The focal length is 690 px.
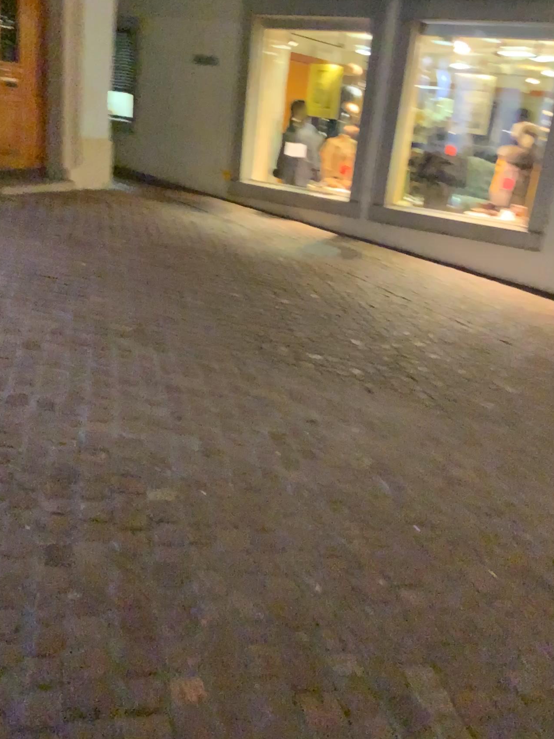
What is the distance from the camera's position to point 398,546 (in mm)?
2396

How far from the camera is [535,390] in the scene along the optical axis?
4.52m

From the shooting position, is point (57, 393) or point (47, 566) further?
point (57, 393)

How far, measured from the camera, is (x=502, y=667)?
1956 millimetres

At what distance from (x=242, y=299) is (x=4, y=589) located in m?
3.32

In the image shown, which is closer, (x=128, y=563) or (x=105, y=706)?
(x=105, y=706)

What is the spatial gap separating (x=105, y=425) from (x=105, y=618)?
1.07 m

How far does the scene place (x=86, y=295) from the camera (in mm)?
4193

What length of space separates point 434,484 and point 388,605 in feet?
2.96

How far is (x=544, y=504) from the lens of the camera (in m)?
2.98

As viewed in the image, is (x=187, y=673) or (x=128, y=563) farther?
(x=128, y=563)

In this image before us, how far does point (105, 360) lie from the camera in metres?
3.33

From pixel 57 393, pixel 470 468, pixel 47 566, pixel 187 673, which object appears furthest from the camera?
pixel 470 468

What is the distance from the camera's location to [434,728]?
5.51 feet

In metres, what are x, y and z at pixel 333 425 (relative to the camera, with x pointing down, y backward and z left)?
(0.26, -3.22, -0.26)

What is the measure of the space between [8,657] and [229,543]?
2.54 feet

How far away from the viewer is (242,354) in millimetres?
3842

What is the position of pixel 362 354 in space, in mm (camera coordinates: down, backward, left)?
(-94, -4330, -538)

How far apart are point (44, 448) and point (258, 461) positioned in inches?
32.1

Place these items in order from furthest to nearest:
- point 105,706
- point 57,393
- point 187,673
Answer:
point 57,393 → point 187,673 → point 105,706

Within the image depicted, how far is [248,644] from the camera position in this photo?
1802 millimetres

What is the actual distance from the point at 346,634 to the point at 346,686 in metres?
0.19

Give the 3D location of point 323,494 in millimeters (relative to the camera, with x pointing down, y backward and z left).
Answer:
(473, -2620, -176)
